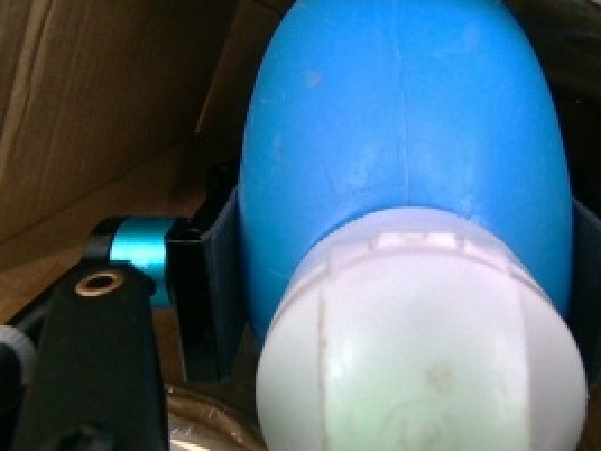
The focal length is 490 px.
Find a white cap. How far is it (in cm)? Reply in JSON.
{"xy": [422, 357], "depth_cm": 5.2}
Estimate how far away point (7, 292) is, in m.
0.096
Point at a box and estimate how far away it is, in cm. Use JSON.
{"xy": [72, 28], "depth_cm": 9.8}
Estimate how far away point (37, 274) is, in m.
0.105
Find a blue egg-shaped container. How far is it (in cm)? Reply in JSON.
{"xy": [402, 108], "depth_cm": 7.7}
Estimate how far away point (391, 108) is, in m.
0.077
